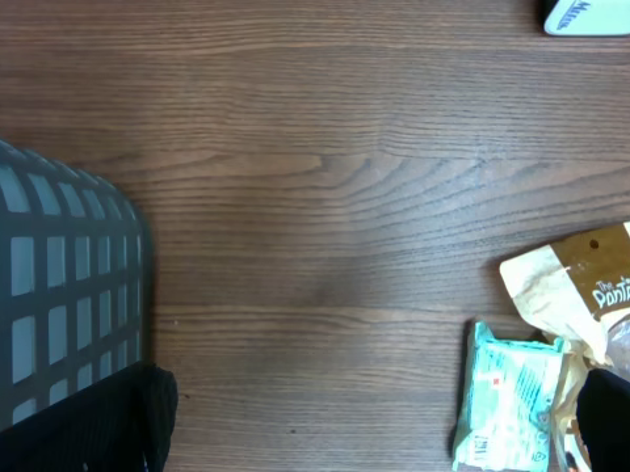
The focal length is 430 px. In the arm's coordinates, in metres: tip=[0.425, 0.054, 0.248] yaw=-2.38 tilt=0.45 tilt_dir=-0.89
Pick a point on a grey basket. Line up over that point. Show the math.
Grey basket: at (29, 289)
Where the gripper would land: (357, 276)
Error right in the image ≈ -0.143 m
Error up in the image ≈ 0.009 m (measured in the arm's xy plane; from this camera angle, the point appears below the landing spot)
Image right, in the arm's axes = (cos(yaw), sin(yaw)) = (cos(-2.38), sin(-2.38)) = (-0.724, -0.690)
Image up, in the arm's axes = (-sin(yaw), cos(yaw)) = (0.690, -0.724)
Move = error right · image right + error up · image up = -0.143 · (-0.724, -0.690) + 0.009 · (0.690, -0.724) = (0.110, 0.092) m
Target = tip + move = (0.425, 0.054) + (0.110, 0.092) = (0.535, 0.146) m
Length of the move = √(0.110² + 0.092²) = 0.143 m
Lined up before the move (within 0.02 m)? 0.143 ≥ 0.02, so no
